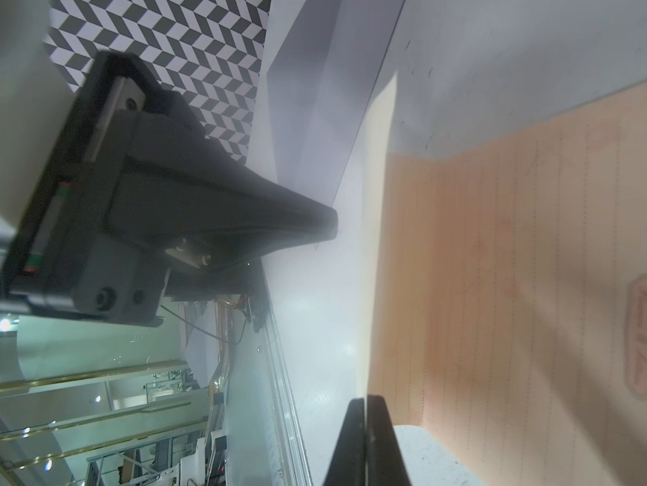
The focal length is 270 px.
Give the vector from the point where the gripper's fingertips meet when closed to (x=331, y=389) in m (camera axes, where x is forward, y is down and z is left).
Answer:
(0.126, 0.059, 0.002)

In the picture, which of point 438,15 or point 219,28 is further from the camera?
point 219,28

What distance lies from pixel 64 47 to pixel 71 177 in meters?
0.563

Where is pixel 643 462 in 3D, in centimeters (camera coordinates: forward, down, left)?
(7.7, 6.2, -9.8)

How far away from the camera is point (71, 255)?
9.4cm

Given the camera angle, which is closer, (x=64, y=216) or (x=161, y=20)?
(x=64, y=216)

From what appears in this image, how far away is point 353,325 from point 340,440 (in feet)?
0.428

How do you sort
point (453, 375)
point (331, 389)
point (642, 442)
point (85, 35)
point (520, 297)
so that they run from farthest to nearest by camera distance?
point (85, 35), point (331, 389), point (453, 375), point (520, 297), point (642, 442)

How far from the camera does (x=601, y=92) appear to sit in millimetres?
87

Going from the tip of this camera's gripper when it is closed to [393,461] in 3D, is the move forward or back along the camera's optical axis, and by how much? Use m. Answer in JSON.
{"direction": "back", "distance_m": 0.032}

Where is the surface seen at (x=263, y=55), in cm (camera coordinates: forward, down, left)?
(48.6, -30.6, 10.3)

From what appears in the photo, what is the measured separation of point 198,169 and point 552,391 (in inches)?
6.23

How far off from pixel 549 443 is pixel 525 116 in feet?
0.390

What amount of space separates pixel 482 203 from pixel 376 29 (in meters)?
0.150

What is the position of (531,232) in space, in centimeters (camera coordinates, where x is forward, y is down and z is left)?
(10.7, -0.4, -8.4)

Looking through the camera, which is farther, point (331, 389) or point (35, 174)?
point (331, 389)

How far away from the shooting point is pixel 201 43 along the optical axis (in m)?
0.533

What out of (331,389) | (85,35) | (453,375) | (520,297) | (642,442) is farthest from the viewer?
(85,35)

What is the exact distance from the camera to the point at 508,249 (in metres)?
0.114

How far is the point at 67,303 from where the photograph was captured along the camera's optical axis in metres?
0.092

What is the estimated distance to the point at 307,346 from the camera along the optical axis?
26.4 centimetres

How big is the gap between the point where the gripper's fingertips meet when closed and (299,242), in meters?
0.070

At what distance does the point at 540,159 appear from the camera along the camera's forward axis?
4.11 inches

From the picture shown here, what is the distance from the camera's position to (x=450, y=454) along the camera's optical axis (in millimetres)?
128

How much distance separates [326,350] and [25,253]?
18.9cm

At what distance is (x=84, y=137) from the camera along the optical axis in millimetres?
107

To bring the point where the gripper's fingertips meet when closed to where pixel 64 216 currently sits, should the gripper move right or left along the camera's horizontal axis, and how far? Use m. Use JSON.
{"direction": "left", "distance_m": 0.096}
